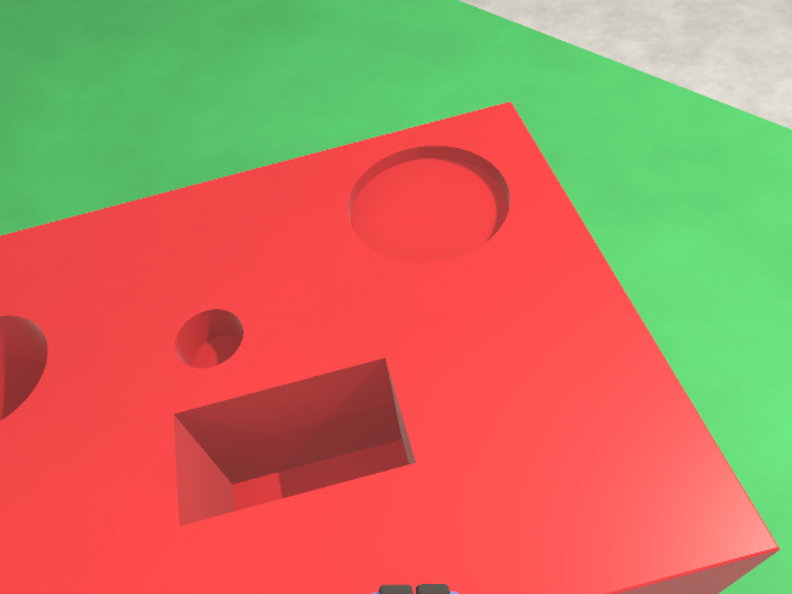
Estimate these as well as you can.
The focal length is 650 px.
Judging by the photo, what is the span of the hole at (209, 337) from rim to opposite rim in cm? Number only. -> 2.0
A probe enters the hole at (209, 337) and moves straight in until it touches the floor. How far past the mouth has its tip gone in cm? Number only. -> 1.3
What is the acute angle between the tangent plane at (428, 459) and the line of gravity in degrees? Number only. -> 90
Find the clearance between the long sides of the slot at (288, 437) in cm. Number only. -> 3.0
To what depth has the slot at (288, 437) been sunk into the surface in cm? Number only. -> 5.1
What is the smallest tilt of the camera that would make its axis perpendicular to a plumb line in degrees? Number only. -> 53
